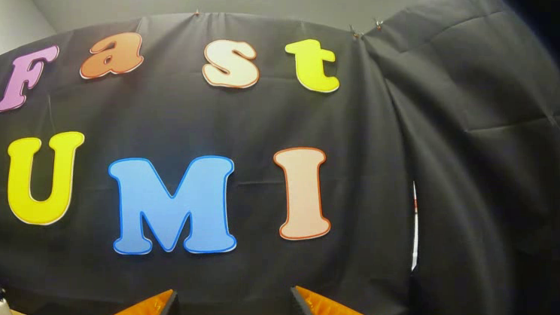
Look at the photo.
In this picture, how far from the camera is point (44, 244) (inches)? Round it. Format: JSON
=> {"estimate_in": 15}
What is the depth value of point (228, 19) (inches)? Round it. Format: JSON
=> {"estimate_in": 32}
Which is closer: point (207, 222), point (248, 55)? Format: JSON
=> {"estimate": "point (207, 222)"}
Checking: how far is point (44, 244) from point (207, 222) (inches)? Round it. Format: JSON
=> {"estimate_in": 20}
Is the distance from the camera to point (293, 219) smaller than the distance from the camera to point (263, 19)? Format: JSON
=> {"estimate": true}
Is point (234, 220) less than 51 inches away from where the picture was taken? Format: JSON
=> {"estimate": true}
